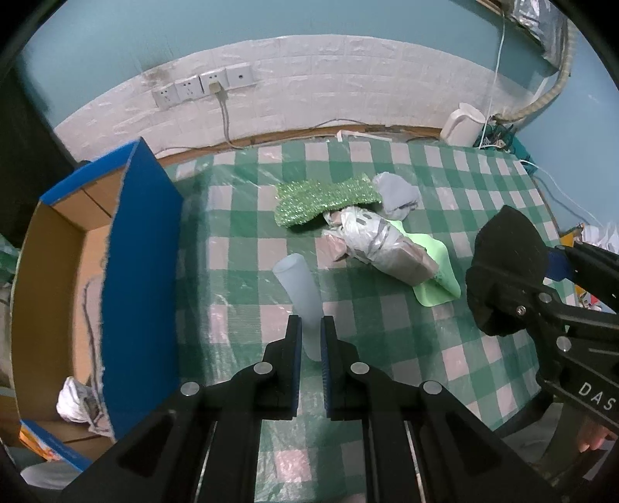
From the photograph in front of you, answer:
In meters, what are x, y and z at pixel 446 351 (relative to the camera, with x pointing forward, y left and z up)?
(0.207, -0.145, -0.094)

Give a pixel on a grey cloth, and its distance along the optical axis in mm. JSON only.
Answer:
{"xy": [399, 194], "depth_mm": 244}

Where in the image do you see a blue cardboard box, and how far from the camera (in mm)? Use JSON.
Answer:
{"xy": [143, 271], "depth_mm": 163}

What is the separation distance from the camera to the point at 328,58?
20.56 inches

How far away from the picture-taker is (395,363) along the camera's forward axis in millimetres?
203

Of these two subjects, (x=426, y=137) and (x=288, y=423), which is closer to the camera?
(x=288, y=423)

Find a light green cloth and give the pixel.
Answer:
[437, 271]

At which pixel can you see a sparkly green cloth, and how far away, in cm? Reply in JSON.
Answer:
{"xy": [325, 197], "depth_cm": 22.8}

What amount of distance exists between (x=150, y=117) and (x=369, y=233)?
2.712 ft

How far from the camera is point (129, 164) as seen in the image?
14.5cm

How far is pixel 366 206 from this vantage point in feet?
0.77

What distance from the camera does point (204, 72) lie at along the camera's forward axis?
48.7 cm

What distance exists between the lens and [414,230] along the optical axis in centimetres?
25.6

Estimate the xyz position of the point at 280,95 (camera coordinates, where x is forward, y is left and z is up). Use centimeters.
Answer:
(63.0, 8.9, 53.4)

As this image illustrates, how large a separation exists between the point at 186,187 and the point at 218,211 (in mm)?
72

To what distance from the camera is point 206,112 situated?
0.62 meters

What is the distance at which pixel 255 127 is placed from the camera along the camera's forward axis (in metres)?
0.73

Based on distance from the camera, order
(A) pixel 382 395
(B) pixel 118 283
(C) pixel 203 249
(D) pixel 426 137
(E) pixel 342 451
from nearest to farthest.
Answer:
(A) pixel 382 395
(B) pixel 118 283
(E) pixel 342 451
(C) pixel 203 249
(D) pixel 426 137

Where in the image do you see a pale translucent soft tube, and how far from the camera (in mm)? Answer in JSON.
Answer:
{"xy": [300, 294], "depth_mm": 127}

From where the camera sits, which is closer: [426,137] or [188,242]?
[188,242]

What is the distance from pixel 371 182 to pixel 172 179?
0.25 meters

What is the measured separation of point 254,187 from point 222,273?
0.345 feet
